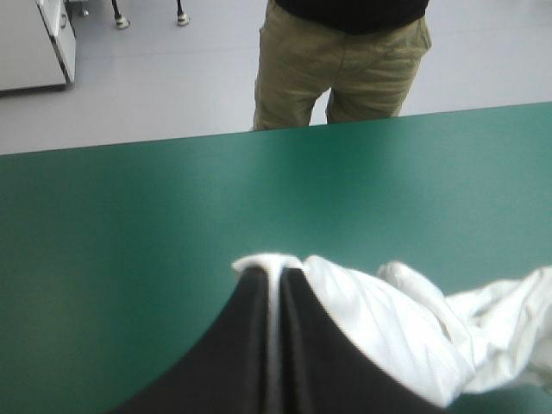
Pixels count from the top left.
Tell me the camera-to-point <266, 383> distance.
Around 0.10 m
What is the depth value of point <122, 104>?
Around 2.09 m
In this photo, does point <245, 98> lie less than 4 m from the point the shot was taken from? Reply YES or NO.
YES
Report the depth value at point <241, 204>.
Around 0.63 m
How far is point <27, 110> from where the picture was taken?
Around 2.03 m
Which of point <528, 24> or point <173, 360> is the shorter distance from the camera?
Point <173, 360>
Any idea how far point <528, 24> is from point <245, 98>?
Around 1.82 m
